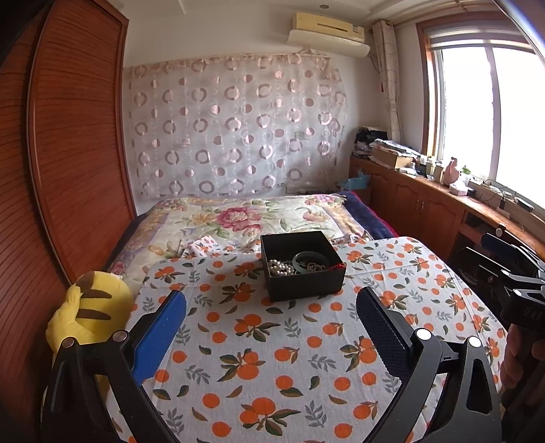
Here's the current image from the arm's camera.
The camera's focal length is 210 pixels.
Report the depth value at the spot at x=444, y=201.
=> approximately 110.5 cm
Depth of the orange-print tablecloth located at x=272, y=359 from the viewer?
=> approximately 24.0 cm
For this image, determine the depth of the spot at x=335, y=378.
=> approximately 20.7 cm
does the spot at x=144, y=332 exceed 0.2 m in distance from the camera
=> no
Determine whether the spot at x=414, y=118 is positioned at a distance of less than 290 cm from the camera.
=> yes
